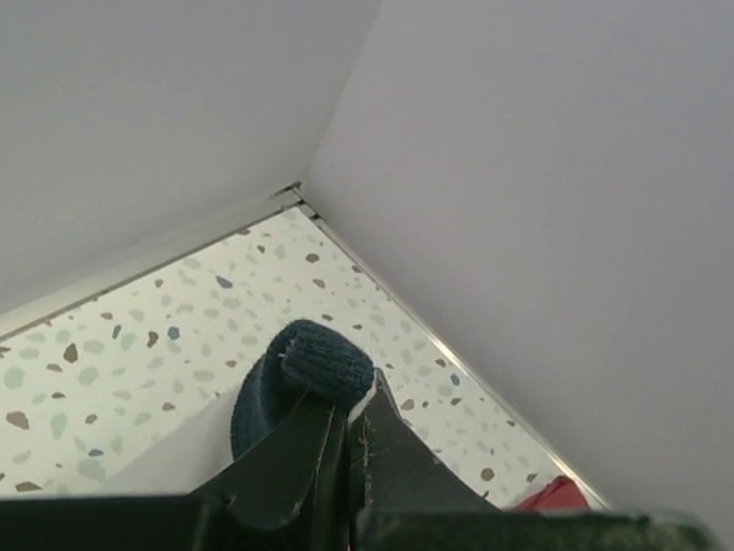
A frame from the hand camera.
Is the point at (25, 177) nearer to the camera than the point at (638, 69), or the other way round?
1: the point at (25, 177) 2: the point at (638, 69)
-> 1
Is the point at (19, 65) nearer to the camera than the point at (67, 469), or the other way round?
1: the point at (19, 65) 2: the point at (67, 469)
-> 1
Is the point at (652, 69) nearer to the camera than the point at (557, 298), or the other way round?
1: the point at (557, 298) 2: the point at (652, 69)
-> 2
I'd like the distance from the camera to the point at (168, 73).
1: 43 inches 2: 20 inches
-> 2
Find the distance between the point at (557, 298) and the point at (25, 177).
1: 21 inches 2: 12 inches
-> 1
